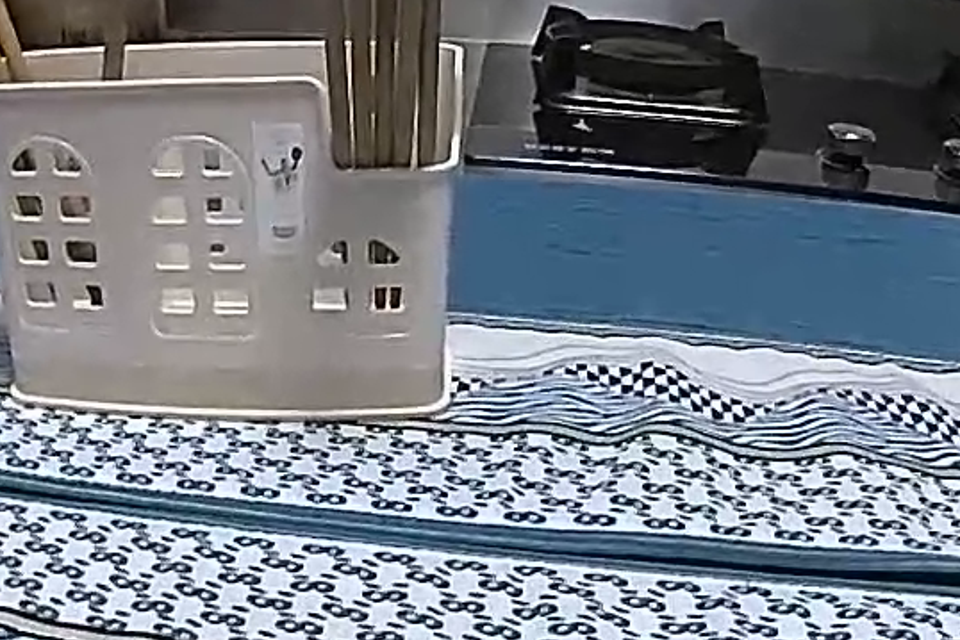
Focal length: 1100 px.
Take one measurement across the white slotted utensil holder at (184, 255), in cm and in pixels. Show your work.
True size ≈ 15.6 cm
Edges: (218, 43), (218, 412)
Size in the image = 412 − 43 = 369 px
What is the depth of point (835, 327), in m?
0.537
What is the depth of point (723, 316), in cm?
54.4
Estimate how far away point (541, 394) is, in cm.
47.3
